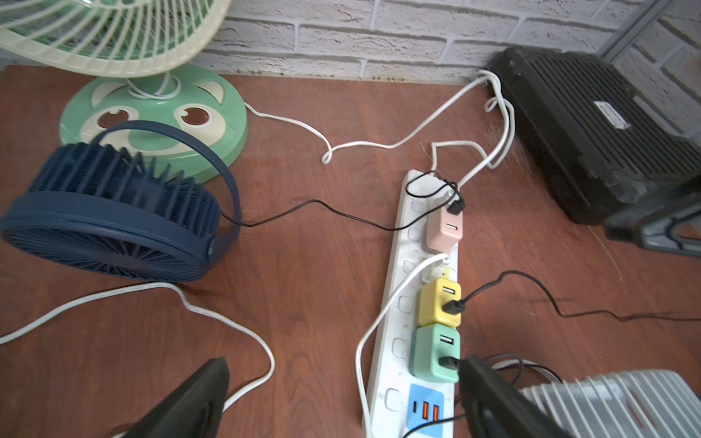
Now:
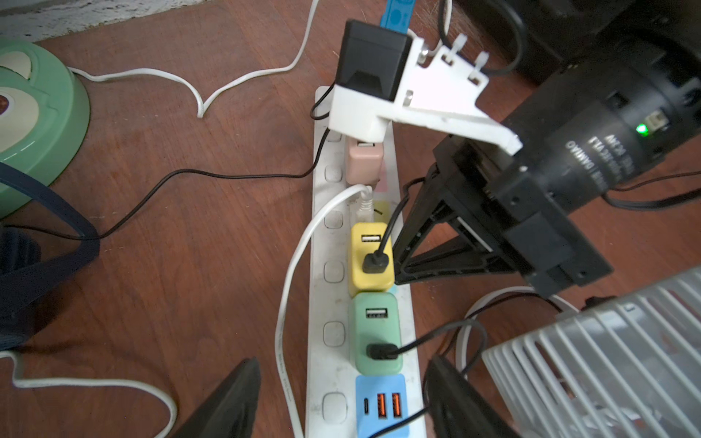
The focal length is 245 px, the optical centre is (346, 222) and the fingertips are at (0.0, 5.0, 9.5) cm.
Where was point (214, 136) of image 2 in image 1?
[327, 178]
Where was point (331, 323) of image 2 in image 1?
[399, 340]
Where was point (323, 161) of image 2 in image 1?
[412, 225]
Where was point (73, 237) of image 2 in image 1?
[232, 220]
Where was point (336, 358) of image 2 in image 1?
[399, 366]
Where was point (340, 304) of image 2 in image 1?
[406, 329]
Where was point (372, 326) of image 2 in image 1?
[444, 347]
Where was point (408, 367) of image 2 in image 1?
[447, 390]
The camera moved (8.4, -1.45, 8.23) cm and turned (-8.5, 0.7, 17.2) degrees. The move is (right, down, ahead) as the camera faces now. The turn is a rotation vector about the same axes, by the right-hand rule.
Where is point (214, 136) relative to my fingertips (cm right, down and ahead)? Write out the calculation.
In image 1: (327, 178)
Lens distortion: small
Corrected for the turn = (327, 178) rotated by (8.5, -0.7, -17.2) degrees = (305, 148)
Shift in x = 305 - 214 = 91 px
Pixels from centre = 305 - 346 = -41 px
Depth = (focal length × move right - pixels from centre × move ahead) / shift = (245 × 8.4 - (-41) × 8.23) / 91 = (2058 - (-337.43)) / 91 = 2395.43 / 91 = 26.3 cm
Right of the camera ≈ -14.1 cm
Down from the camera ≈ -8.6 cm
Offset = (right, down, depth) - fingertips = (-14.1, -8.6, 26.3) - (0.0, 5.0, 9.5) = (-14.1, -13.6, 16.8) cm
Is that point where the fingertips would close? no
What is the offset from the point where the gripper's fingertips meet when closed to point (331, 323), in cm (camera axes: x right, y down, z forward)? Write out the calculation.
In image 1: (399, 340)
Lens distortion: small
Corrected for the turn = (399, 340) rotated by (8.5, -0.7, -17.2) degrees = (419, 279)
Shift in x = 419 - 331 = 88 px
Pixels from centre = 419 - 346 = 73 px
Depth = (focal length × move right - pixels from centre × move ahead) / shift = (245 × 8.4 - 73 × 8.23) / 88 = (2058 - 600.79) / 88 = 1457.21 / 88 = 16.6 cm
Right of the camera ≈ -1.0 cm
Down from the camera ≈ 6.4 cm
Offset = (right, down, depth) - fingertips = (-1.0, 6.4, 16.6) - (0.0, 5.0, 9.5) = (-1.0, 1.4, 7.1) cm
Is that point where the fingertips would close? no
